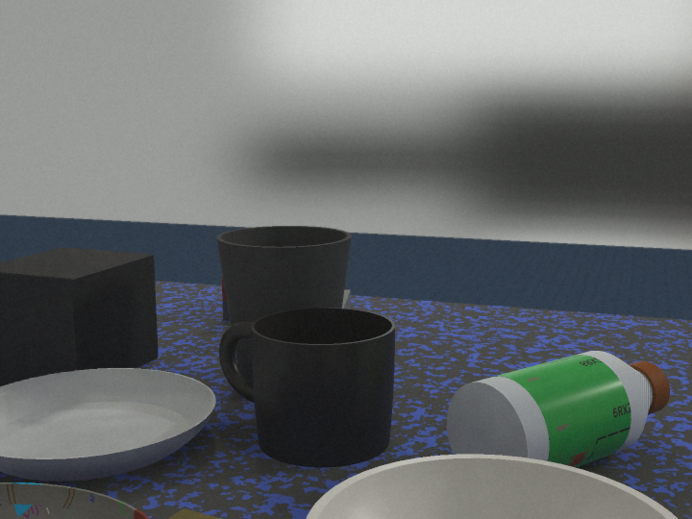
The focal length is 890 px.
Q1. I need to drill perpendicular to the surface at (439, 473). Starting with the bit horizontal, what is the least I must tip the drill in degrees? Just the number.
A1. 30

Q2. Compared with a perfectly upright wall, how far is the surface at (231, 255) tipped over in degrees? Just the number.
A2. 8

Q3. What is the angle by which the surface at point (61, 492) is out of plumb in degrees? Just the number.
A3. 11

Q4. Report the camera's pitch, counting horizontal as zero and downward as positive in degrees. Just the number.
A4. 11

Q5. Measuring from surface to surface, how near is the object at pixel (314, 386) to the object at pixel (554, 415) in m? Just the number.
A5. 0.039

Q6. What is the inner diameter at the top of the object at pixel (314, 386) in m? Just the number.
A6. 0.077

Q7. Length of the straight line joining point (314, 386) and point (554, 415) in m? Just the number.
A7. 0.122

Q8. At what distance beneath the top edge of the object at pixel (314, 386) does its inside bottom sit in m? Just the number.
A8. 0.065

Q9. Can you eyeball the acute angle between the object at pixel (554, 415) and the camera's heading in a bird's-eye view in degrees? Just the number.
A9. 54

